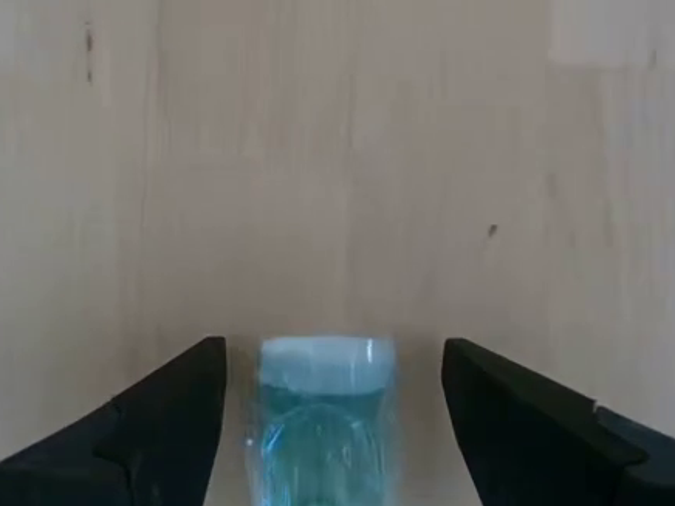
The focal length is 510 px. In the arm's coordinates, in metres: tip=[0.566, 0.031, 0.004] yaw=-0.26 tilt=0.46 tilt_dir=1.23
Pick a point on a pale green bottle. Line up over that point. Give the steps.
Pale green bottle: pixel (324, 440)
Going straight down, the gripper lands at: (331, 362)
Gap right in the image: about -0.002 m
Gap up in the image: about -0.017 m
Image right, in the arm's axes = (cos(yaw), sin(yaw)) = (cos(-0.26), sin(-0.26)) = (0.966, -0.257)
Image up, in the arm's axes = (-sin(yaw), cos(yaw)) = (0.257, 0.966)
Move = gap right * image right + gap up * image up = -0.002 * (0.966, -0.257) + (-0.017) * (0.257, 0.966) = (-0.006, -0.016) m
Goal = tip + move = (0.566, 0.031) + (-0.006, -0.016) = (0.560, 0.015) m
Length of the move = sqrt((-0.006)^2 + (-0.016)^2) = 0.017 m
Lined up already (within 0.02 m)? 0.017 < 0.02, so yes
